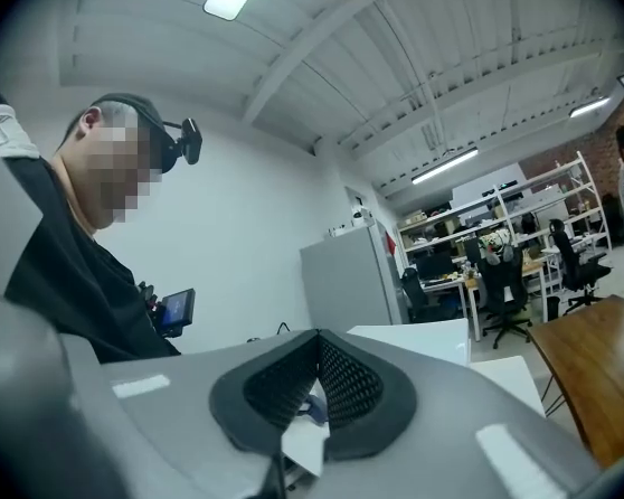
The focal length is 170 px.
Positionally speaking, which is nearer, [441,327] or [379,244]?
[441,327]

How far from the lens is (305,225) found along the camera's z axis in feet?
4.666

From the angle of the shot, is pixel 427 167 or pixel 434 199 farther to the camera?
pixel 434 199

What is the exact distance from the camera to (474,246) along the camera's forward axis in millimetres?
1666

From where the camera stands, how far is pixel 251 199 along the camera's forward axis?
113.0 cm

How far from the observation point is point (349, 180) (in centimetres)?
177.4

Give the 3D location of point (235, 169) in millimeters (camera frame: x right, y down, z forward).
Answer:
(-553, -569, 1106)

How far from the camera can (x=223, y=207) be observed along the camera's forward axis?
97.8cm

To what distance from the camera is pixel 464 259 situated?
205.8 cm

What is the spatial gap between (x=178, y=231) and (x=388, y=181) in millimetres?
3489

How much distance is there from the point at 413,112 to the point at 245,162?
6.403 feet

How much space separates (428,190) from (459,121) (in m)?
1.453

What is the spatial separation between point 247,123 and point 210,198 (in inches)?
34.29

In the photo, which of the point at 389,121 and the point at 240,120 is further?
the point at 389,121

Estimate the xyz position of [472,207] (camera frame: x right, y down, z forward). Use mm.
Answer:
(2696, -718, 2129)

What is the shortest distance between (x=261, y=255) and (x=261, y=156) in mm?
864

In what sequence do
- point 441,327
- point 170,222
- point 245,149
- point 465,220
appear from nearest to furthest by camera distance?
point 441,327 < point 170,222 < point 245,149 < point 465,220

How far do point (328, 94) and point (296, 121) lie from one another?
0.424m

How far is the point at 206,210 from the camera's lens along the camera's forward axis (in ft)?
2.958

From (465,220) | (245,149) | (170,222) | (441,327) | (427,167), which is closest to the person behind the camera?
(441,327)

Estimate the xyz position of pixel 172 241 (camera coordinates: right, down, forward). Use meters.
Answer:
(-0.710, -0.042, 0.741)

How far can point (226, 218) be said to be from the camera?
97.5 centimetres

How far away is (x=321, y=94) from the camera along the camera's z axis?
1.259 m
